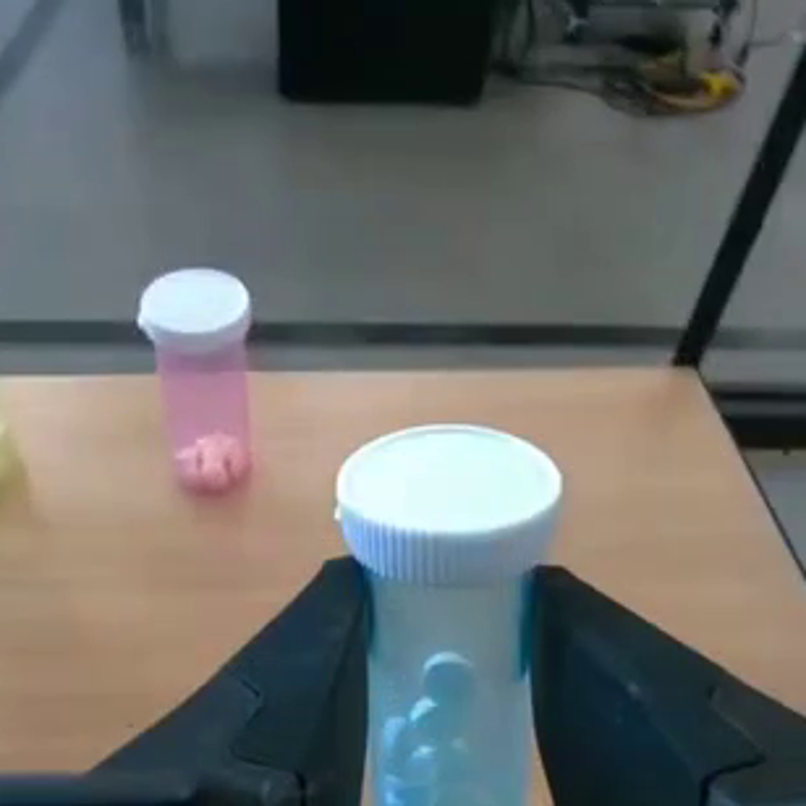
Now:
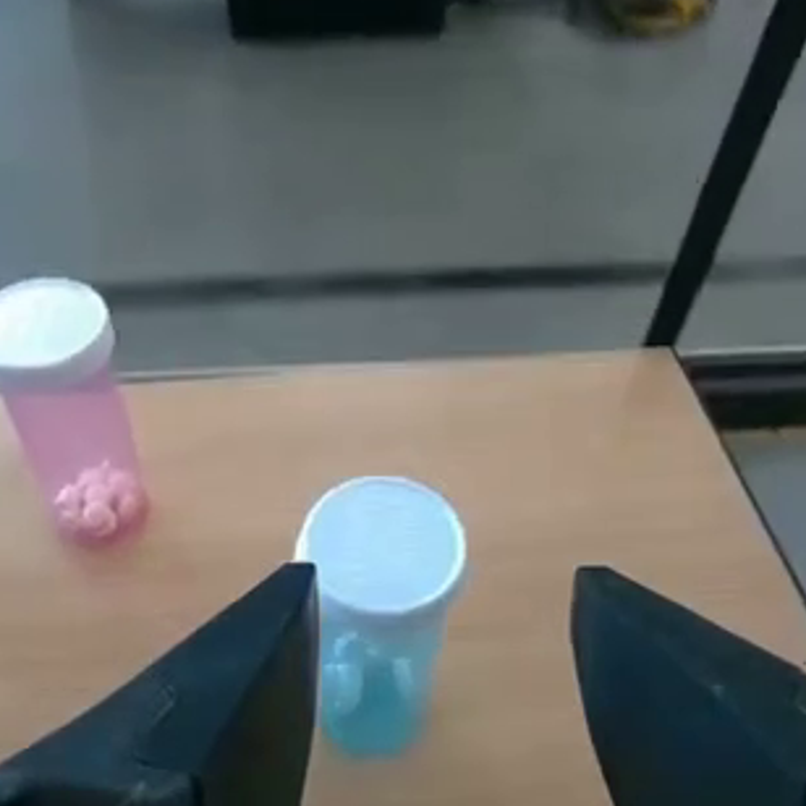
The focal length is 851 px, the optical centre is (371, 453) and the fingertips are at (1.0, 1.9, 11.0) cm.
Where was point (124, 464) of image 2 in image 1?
[237, 431]
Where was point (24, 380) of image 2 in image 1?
[183, 344]
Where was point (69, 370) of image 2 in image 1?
[216, 339]
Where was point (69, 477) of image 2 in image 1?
[191, 438]
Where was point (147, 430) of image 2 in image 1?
[257, 405]
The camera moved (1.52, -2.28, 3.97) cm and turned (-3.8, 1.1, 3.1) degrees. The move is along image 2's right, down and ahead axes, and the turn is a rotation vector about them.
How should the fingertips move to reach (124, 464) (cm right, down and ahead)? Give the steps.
Match in image 1: (237, 431)
Lens distortion: small
Corrected for the turn = (237, 431) rotated by (3.8, -1.1, -3.1) degrees = (217, 382)
Shift in x = 217 - 124 = 93 px
Pixels from centre = 217 - 371 = -154 px
Depth = (focal length * move right - pixels from centre * move ahead) / shift = (851 * 1.52 - (-154) * 3.97) / 93 = (1293.52 - (-611.38)) / 93 = 1904.9 / 93 = 20.5 cm
Right of the camera = (x - centre x) * depth / focal length = (124 - 371) * 20.5 / 851 = -6.0 cm
Down from the camera = (y - centre y) * depth / focal length = (464 - 453) * 20.5 / 851 = 0.3 cm
Offset = (right, down, depth) - fingertips = (-6.0, 0.3, 20.5) - (1.0, 1.9, 11.0) = (-7.0, -1.6, 9.5) cm
Between the fingers? no
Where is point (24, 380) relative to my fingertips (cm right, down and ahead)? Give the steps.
Match in image 1: (183, 344)
Lens distortion: small
Corrected for the turn = (183, 344) rotated by (3.8, -1.1, -3.1) degrees = (156, 296)
Shift in x = 156 - 24 = 132 px
Pixels from centre = 156 - 371 = -215 px
Depth = (focal length * move right - pixels from centre * move ahead) / shift = (851 * 1.52 - (-215) * 3.97) / 132 = (1293.52 - (-853.55)) / 132 = 2147.07 / 132 = 16.3 cm
Right of the camera = (x - centre x) * depth / focal length = (24 - 371) * 16.3 / 851 = -6.6 cm
Down from the camera = (y - centre y) * depth / focal length = (380 - 453) * 16.3 / 851 = -1.4 cm
Offset = (right, down, depth) - fingertips = (-6.6, -1.4, 16.3) - (1.0, 1.9, 11.0) = (-7.6, -3.3, 5.3) cm
Between the fingers? no
